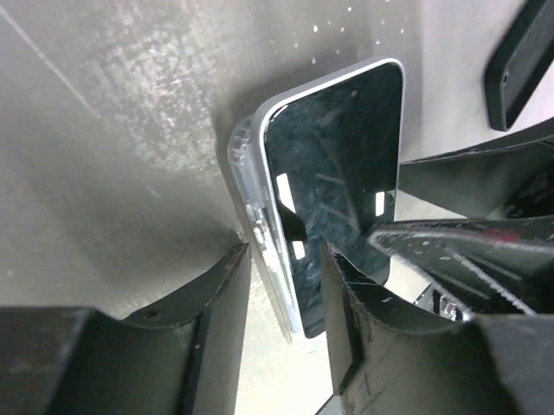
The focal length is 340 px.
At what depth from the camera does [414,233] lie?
0.157m

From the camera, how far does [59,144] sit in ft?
0.304

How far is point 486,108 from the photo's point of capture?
0.267 meters

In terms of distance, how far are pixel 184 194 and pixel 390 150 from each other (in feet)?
0.315

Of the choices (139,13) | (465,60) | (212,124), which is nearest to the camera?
(139,13)

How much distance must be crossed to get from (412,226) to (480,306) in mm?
52

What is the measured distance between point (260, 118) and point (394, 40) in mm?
100

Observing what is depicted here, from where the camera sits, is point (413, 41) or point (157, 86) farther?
point (413, 41)

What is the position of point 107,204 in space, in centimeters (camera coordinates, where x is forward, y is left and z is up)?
(10.7, 5.5, 0.1)

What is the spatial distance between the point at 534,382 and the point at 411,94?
190mm

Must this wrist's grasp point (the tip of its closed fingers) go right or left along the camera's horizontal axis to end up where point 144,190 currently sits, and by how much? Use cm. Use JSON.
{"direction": "left", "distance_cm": 4.7}

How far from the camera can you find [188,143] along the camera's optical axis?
0.117 metres

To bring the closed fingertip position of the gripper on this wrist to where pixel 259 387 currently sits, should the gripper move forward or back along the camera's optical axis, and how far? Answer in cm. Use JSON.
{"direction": "forward", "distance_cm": 5.0}

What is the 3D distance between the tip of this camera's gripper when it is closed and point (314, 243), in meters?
0.016

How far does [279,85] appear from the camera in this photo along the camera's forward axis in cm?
13.3

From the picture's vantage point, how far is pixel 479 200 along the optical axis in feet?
0.620

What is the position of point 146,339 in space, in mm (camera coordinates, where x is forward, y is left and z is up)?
(45, 18, -18)

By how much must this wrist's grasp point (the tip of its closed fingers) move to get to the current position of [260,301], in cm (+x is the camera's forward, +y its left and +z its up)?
(2.2, 1.2, -2.8)

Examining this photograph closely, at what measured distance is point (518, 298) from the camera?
14.4cm

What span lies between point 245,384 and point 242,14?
7.14 inches

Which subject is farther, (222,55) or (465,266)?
(465,266)

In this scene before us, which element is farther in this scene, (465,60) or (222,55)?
(465,60)

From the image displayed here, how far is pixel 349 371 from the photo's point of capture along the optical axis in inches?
3.15

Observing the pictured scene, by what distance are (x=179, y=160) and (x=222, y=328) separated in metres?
0.059

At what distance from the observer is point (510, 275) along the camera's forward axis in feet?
0.483

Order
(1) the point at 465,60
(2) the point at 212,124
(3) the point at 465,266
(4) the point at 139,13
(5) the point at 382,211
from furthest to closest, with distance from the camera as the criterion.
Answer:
(1) the point at 465,60 > (5) the point at 382,211 > (3) the point at 465,266 > (2) the point at 212,124 > (4) the point at 139,13

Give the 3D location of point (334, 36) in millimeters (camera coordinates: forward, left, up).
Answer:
(142, -22, 73)
